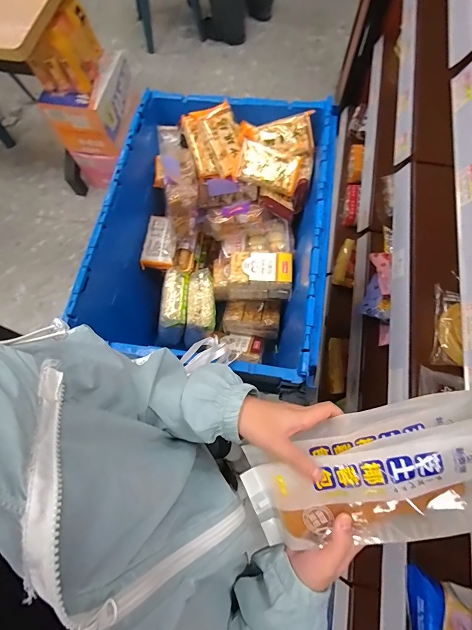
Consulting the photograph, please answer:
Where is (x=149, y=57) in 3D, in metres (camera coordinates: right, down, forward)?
(-0.550, -1.635, 2.095)

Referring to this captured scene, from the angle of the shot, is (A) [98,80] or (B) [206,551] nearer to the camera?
(B) [206,551]

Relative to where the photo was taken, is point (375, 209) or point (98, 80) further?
point (98, 80)

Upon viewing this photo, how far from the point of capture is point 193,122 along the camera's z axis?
2.244ft

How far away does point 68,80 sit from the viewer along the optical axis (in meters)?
1.268

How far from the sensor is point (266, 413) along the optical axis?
13.25 inches

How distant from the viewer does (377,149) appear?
1.149m

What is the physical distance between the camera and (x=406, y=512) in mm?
299

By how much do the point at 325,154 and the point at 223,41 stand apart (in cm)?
224.0

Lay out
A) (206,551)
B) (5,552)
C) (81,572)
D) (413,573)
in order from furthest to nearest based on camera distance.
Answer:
(413,573) → (206,551) → (81,572) → (5,552)

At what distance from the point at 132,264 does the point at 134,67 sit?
2.023 meters

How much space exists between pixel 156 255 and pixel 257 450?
0.491 m

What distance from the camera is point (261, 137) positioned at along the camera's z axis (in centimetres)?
68.1

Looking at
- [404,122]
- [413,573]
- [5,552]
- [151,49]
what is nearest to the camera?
[5,552]

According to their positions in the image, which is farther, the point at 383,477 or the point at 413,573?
the point at 413,573

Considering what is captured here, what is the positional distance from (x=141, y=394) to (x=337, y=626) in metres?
0.771

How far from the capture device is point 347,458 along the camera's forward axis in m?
0.306

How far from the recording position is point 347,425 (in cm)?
34.5

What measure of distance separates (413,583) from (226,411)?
41.5 cm

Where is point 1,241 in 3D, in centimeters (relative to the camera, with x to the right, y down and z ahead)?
(-116.3, -36.2, 163.1)

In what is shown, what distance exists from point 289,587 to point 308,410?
158 mm

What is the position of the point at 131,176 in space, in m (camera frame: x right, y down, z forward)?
(-0.220, -0.290, 0.689)

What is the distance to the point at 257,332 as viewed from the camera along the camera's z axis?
803mm
